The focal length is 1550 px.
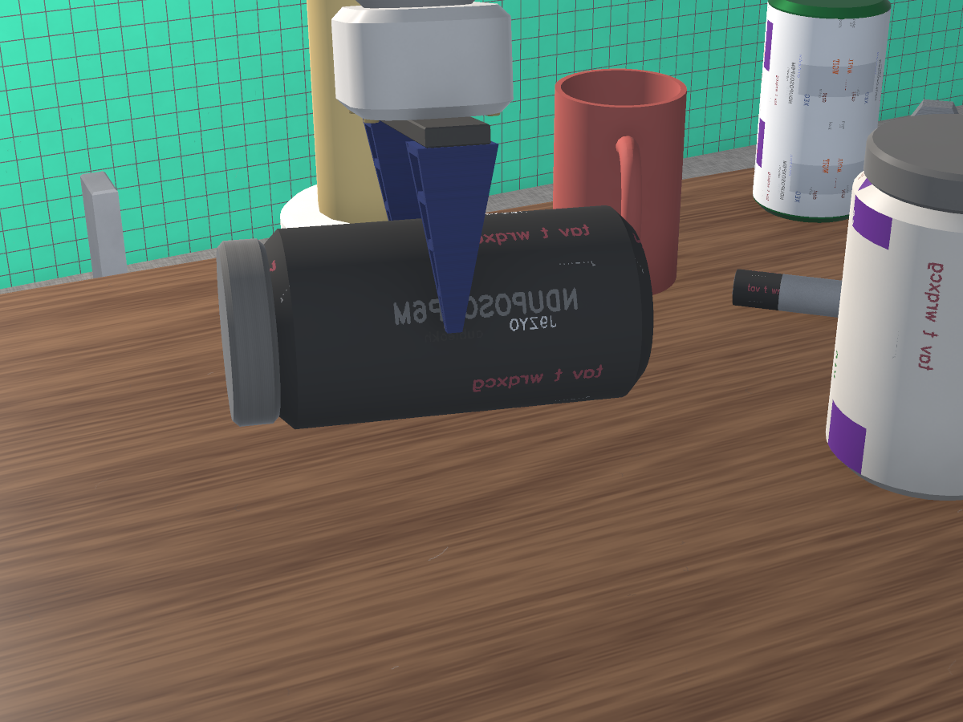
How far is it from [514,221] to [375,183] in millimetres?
269

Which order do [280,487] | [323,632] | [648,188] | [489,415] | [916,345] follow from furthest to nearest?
[648,188] > [489,415] > [280,487] > [916,345] > [323,632]

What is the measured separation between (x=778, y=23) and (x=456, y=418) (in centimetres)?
31.5

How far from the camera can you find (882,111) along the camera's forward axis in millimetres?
3730

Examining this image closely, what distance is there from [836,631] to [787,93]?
0.39m

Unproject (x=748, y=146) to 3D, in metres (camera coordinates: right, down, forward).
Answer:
(0.617, -0.496, 3.577)

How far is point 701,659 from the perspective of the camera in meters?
0.52

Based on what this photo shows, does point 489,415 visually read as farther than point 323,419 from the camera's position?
Yes

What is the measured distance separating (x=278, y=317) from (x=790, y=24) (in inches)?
17.52

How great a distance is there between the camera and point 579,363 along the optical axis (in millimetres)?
507

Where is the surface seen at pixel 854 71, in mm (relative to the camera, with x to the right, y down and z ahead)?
(200, -155, 831)

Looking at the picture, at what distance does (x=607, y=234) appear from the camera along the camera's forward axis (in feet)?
1.68

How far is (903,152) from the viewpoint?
22.53 inches

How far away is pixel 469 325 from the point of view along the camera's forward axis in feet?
1.62

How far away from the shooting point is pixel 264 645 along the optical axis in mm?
530

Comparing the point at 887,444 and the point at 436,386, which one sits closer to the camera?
the point at 436,386

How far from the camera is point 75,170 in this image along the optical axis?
2.86m
